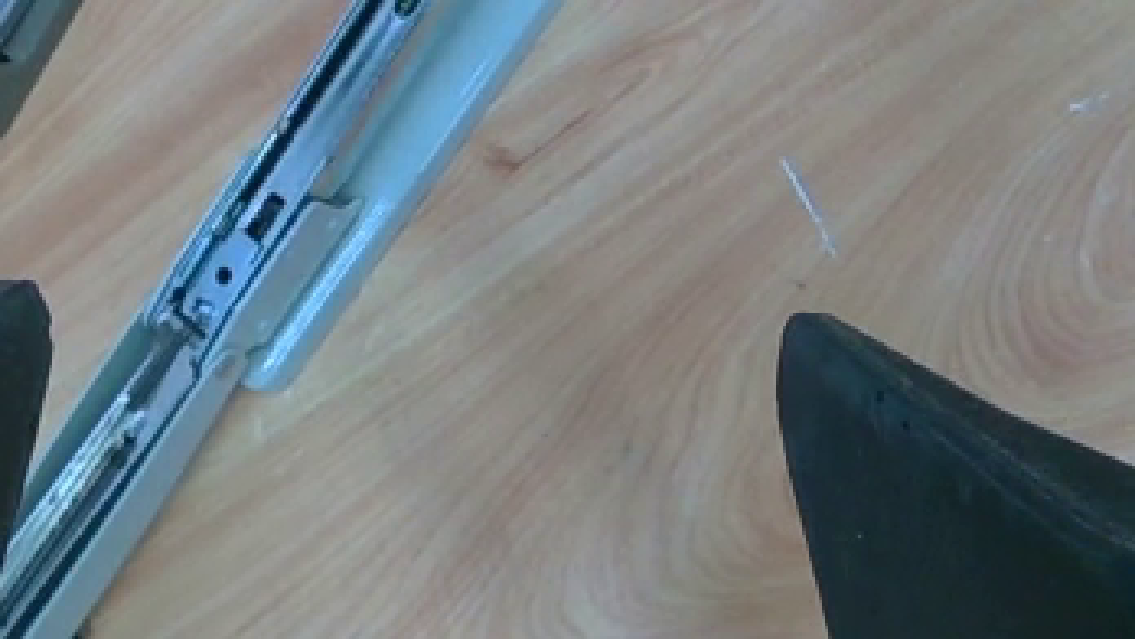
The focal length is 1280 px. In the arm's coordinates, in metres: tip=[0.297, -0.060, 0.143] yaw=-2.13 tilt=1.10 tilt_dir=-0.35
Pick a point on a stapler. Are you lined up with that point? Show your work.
Stapler: pixel (366, 99)
Going straight down, the gripper lands at: (638, 369)
Error right in the picture ≈ -0.052 m
Error up in the picture ≈ 0.055 m
Picture right, in the arm's axes = (cos(yaw), sin(yaw)) = (cos(-2.13), sin(-2.13)) = (-0.531, -0.848)
Picture up, in the arm's axes = (-sin(yaw), cos(yaw)) = (0.848, -0.531)
Move = error right × picture right + error up × picture up = -0.052 × (-0.531, -0.848) + 0.055 × (0.848, -0.531) = (0.074, 0.015) m
New position = tip + move = (0.297, -0.060) + (0.074, 0.015) = (0.371, -0.045) m
Distance to move = √(0.074² + 0.015²) = 0.076 m
Lined up (within 0.02 m)? 0.076 ≥ 0.02, so no
